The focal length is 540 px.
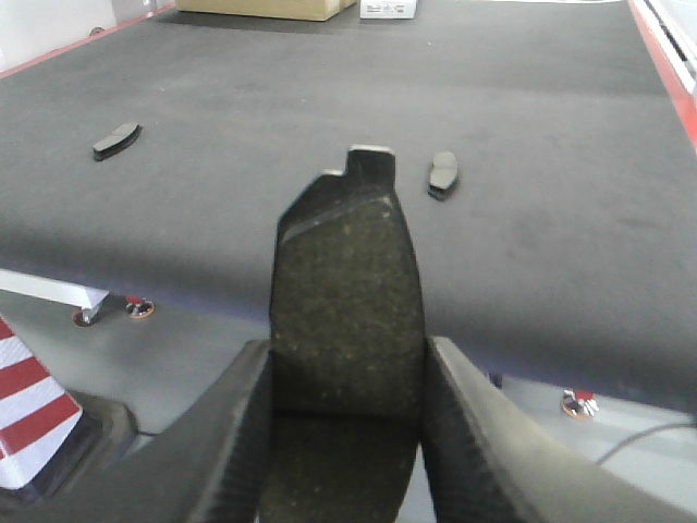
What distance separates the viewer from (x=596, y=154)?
74.3 cm

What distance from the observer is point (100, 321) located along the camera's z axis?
1.775 metres

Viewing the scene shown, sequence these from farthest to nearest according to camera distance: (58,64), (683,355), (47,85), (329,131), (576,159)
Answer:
(58,64)
(47,85)
(329,131)
(576,159)
(683,355)

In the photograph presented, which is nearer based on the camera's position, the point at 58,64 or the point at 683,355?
the point at 683,355

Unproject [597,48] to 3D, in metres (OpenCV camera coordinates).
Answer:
(0.533, -0.416, 1.149)

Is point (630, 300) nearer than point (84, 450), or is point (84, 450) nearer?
point (630, 300)

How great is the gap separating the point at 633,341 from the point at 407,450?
43.9 centimetres

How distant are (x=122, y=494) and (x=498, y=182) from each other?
67.1 centimetres

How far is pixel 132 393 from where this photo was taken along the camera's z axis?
1.534 meters

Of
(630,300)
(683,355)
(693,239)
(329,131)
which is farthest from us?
(329,131)

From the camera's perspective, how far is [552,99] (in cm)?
91.5

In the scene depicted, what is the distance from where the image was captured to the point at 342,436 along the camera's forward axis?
0.380 ft

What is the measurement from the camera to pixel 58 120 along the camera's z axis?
0.901 metres

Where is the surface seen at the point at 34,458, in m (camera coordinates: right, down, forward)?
(-0.682, 0.469, 1.183)

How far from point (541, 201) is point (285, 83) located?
1.864 feet

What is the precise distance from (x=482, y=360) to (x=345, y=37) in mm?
973

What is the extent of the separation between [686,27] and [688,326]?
87.9cm

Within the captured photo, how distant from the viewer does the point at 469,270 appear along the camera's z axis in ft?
1.814

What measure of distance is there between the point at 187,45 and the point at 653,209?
1040 millimetres

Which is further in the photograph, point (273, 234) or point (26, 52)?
point (26, 52)

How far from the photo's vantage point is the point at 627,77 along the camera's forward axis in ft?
3.263

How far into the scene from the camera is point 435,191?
2.168 ft

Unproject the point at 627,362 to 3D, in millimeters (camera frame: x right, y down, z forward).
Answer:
(249, 105, 478)
